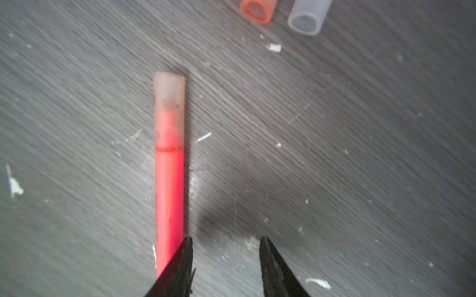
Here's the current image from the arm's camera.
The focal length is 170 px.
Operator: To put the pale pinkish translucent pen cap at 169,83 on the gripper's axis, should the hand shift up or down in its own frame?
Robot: up
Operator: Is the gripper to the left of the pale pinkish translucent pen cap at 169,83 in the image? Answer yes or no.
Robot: no
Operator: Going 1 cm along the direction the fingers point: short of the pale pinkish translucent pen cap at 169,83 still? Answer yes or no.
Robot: yes
